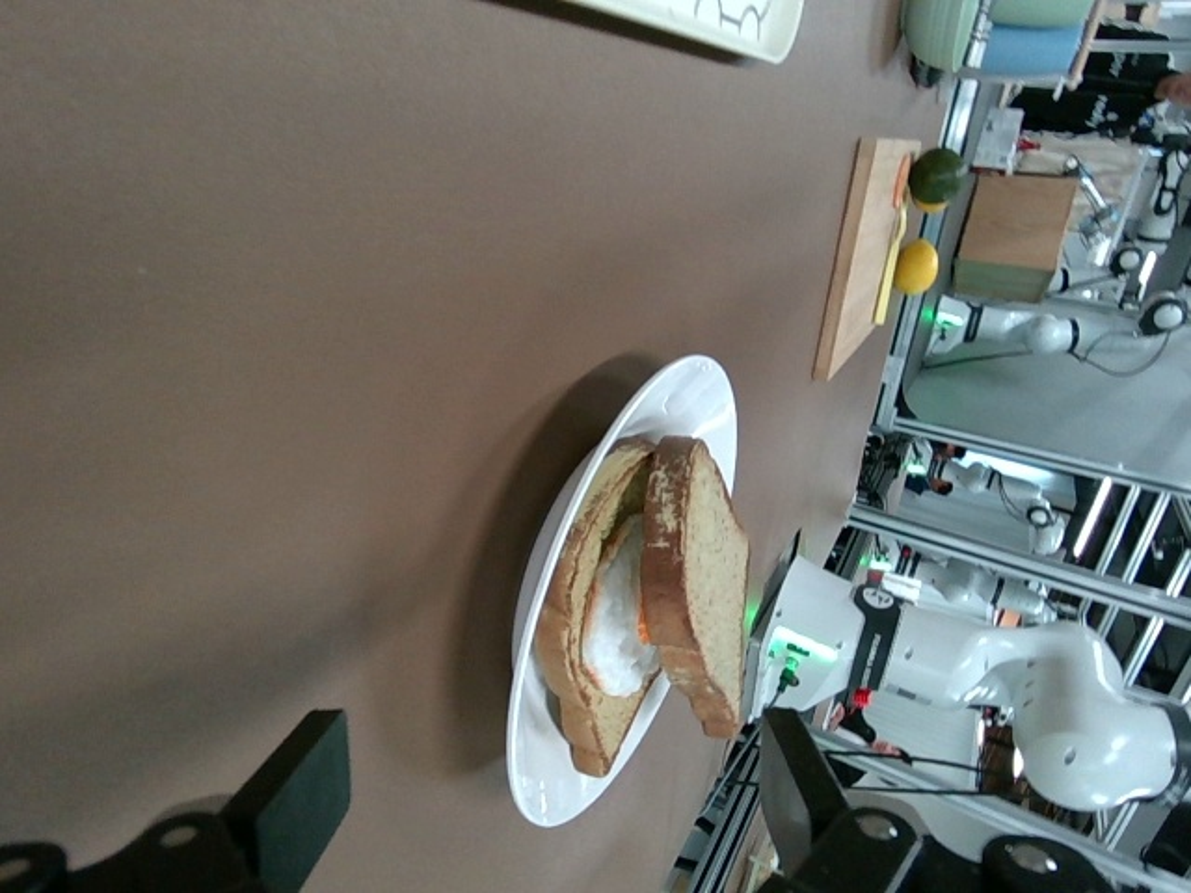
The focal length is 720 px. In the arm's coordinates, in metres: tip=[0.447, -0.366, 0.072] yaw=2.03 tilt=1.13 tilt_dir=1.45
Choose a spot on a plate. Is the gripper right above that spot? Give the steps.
Plate: at (689, 400)
Spot straight below the gripper: (310, 606)
Offset right in the image: about 0.205 m
Offset up in the image: about -0.035 m, ignoring height (the point only appears above the landing spot because of the viewpoint)
Image right, in the arm's axes = (cos(yaw), sin(yaw)) = (cos(2.03), sin(2.03)) = (-0.443, 0.896)
Image up, in the arm's axes = (-sin(yaw), cos(yaw)) = (-0.896, -0.443)
Move = offset right * image right + offset up * image up = 0.205 * (-0.443, 0.896) + (-0.035) * (-0.896, -0.443) = (-0.059, 0.199) m
Target = tip + move = (0.447, -0.366) + (-0.059, 0.199) = (0.388, -0.167) m
Length of the move = sqrt((-0.059)^2 + 0.199^2) = 0.208 m
Lined up (within 0.02 m)? 0.208 >= 0.02, so no
